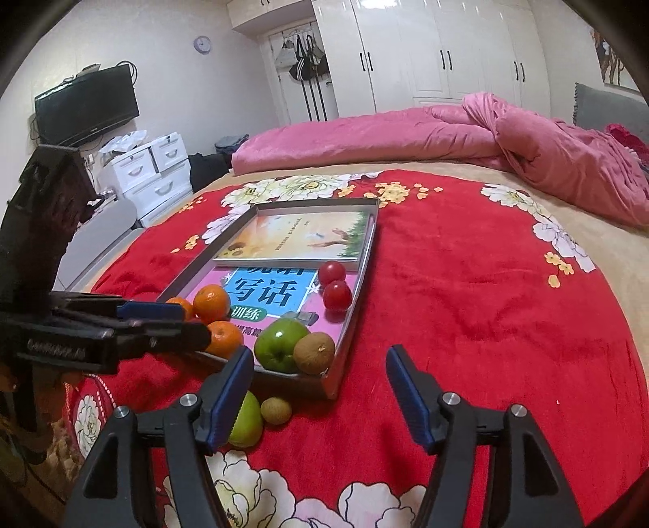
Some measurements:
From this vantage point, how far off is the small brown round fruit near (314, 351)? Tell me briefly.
I'd estimate 14.5 cm.
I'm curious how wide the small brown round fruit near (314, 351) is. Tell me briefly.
About 2.7 cm, judging by the image.
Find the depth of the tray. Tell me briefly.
That's 28.1 cm.
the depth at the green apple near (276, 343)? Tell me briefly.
Approximately 16.4 cm.
